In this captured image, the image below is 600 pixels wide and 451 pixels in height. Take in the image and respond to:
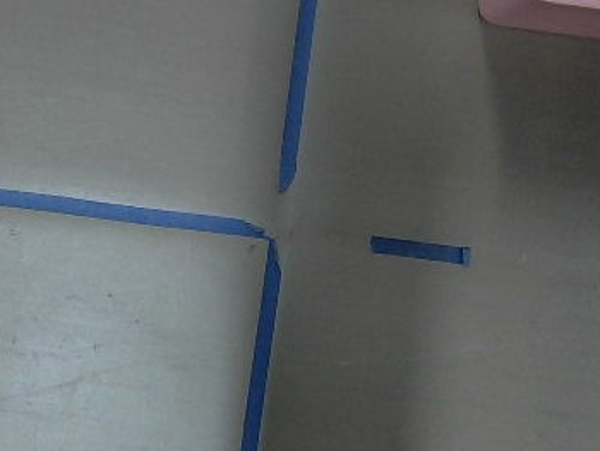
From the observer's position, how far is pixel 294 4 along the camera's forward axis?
47.2cm

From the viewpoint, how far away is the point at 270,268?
18.98 inches

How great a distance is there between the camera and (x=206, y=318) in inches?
18.95

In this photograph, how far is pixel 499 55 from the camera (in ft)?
1.588

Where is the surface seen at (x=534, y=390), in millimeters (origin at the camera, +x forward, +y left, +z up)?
(500, -142, -100)

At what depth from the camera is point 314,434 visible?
491mm

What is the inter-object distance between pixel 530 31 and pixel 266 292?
8.67 inches

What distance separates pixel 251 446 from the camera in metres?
0.489

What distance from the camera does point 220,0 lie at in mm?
469

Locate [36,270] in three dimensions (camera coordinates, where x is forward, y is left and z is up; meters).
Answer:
(0.471, 0.159, -0.027)

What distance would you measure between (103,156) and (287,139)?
0.111 meters

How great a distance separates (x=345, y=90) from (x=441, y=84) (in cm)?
5.7

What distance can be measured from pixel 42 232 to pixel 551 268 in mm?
308

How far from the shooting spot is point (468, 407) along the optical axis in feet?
1.632

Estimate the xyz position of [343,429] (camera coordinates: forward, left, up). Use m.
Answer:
(0.492, -0.026, -0.125)

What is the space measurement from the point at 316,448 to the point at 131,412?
116 mm

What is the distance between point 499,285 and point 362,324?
86mm

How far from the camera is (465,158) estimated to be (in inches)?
19.16
